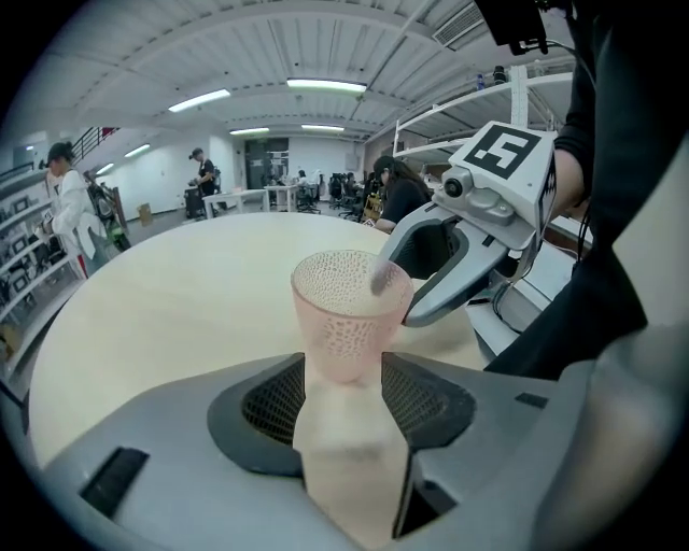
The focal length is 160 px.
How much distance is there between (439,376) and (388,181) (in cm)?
118.6

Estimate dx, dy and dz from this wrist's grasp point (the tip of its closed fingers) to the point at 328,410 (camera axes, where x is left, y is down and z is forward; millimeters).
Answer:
(22, 62, 3)

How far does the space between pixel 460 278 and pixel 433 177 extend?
252.4 centimetres

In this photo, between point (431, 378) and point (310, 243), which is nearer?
point (431, 378)

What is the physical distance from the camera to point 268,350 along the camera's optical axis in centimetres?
15.6

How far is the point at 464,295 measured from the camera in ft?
0.35

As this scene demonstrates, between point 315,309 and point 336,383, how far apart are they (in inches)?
3.73

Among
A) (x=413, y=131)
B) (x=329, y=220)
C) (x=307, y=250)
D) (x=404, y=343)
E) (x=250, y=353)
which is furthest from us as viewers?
(x=413, y=131)

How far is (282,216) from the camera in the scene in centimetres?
67.2

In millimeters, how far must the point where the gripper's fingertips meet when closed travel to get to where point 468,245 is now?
118

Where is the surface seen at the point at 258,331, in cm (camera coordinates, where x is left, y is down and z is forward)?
(10.3, 7.0, 17.5)

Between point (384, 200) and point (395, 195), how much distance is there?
0.13 metres

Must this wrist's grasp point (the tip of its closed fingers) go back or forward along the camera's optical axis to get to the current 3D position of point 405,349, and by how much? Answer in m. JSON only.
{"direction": "forward", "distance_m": 0.060}

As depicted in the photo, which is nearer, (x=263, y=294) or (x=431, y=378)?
(x=431, y=378)

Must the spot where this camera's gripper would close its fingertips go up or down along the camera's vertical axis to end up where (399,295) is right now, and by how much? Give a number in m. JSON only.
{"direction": "up", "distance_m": 0.037}

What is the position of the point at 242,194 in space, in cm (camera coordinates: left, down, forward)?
(124.0, -96.1, 166.8)

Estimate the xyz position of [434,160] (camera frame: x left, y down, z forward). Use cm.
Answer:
(-130.8, -166.4, 194.5)

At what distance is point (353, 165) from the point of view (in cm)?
477.4

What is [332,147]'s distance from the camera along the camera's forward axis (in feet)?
15.07

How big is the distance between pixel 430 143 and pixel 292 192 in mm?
3188

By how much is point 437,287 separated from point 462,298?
0.074 feet

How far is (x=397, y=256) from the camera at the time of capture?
163mm

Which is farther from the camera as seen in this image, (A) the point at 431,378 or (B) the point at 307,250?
(B) the point at 307,250

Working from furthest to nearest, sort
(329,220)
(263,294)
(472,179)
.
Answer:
(329,220) > (263,294) > (472,179)

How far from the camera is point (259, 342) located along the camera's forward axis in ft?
0.53

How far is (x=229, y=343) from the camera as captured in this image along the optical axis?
0.15m

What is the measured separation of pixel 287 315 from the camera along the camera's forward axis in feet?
0.66
